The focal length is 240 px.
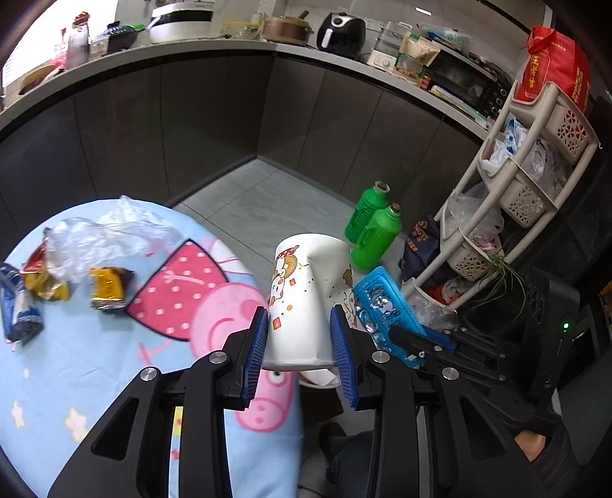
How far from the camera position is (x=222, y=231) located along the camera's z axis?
3.388 ft

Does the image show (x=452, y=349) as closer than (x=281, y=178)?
Yes

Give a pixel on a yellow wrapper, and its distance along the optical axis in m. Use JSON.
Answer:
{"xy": [107, 287], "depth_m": 0.180}

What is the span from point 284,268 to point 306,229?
3.417 ft

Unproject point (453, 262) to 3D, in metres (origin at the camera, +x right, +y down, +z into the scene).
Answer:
(0.513, 0.016, 0.668)

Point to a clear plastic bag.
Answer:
[107,234]

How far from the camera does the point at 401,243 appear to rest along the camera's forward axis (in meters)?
1.272

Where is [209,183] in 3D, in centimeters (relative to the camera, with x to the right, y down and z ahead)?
(-51.1, -41.8, 120.7)

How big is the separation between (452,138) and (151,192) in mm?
1376

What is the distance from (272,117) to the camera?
1.210 m

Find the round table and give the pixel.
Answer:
(96, 364)

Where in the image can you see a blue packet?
(17, 303)

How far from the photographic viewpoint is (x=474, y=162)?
652mm

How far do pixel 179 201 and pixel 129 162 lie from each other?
1.342 ft

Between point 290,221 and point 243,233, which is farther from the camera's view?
point 290,221

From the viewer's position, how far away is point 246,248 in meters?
1.009

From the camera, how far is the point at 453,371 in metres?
0.062

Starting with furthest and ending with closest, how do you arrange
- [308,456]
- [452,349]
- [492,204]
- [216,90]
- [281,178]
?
[281,178]
[216,90]
[308,456]
[492,204]
[452,349]

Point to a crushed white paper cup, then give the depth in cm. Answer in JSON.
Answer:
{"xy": [306, 295], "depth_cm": 11.8}

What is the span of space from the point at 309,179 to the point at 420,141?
70.2 centimetres

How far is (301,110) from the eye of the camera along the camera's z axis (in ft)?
3.599

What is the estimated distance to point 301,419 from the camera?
193 millimetres
